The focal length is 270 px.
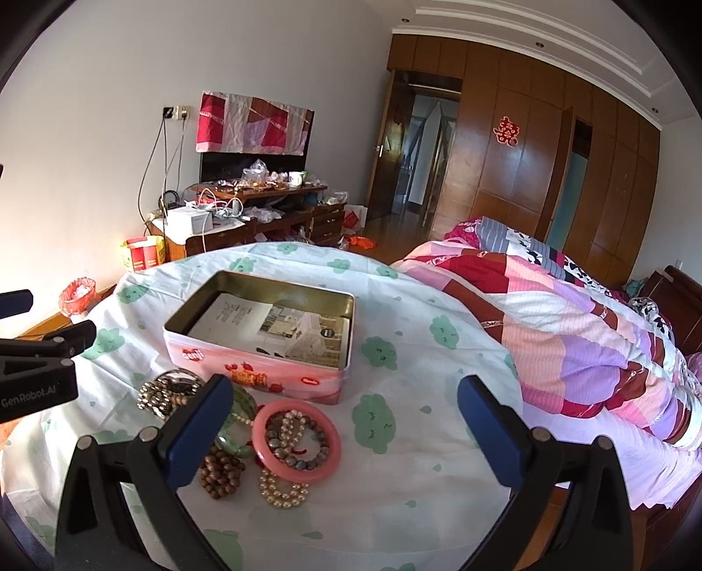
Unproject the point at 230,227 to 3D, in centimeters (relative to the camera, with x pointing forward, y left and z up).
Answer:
(121.3, 55.6, 35.2)

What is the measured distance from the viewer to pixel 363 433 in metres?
0.231

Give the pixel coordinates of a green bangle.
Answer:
[237,435]

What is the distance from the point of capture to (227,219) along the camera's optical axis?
1.271 m

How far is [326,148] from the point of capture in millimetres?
2236

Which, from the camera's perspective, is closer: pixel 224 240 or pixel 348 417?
pixel 348 417

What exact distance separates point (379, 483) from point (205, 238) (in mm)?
1233

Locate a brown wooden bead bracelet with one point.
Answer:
(220, 475)

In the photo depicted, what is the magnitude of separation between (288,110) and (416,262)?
1535 mm

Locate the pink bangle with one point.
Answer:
[296, 439]

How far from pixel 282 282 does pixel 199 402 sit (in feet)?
0.961

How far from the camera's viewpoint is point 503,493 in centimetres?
16.7

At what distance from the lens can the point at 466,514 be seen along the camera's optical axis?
153 millimetres

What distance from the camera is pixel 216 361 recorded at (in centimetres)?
24.1

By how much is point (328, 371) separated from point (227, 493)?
0.139 m

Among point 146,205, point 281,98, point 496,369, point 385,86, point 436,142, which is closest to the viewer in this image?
point 496,369

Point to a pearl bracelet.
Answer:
(281, 488)

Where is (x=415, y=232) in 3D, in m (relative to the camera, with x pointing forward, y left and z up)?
(3.581, -1.017, 0.927)

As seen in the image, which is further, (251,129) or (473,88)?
(473,88)

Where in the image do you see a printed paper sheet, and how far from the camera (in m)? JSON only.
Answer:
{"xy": [272, 330], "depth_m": 0.340}

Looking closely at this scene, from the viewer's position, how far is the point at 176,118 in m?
1.038

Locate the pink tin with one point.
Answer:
(259, 352)

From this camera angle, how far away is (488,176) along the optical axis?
244.4 cm
